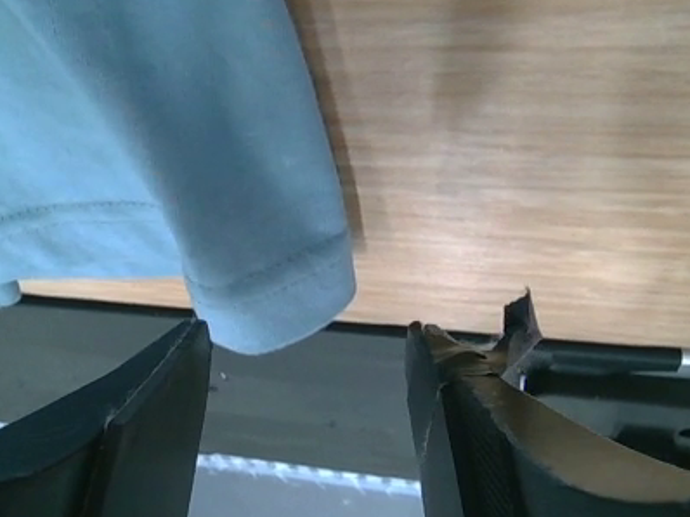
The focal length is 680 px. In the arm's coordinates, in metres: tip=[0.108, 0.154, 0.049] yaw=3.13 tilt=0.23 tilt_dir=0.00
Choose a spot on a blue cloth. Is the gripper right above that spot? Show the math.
Blue cloth: pixel (35, 73)
Going straight down, the gripper lands at: (326, 264)
Gap right in the image ≈ -0.072 m
Gap up in the image ≈ 0.033 m
Image right, in the arm's axes = (cos(yaw), sin(yaw)) = (cos(3.13), sin(3.13)) = (-1.000, 0.012)
Image up, in the arm's axes = (-sin(yaw), cos(yaw)) = (-0.012, -1.000)
Move = gap right × image right + gap up × image up = -0.072 × (-1.000, 0.012) + 0.033 × (-0.012, -1.000) = (0.072, -0.034) m
Target = tip + move = (0.108, 0.154) + (0.072, -0.034) = (0.180, 0.120) m
Length of the move = √(0.072² + (-0.034)²) = 0.080 m
Lined up (within 0.02 m)? 0.080 ≥ 0.02, so no
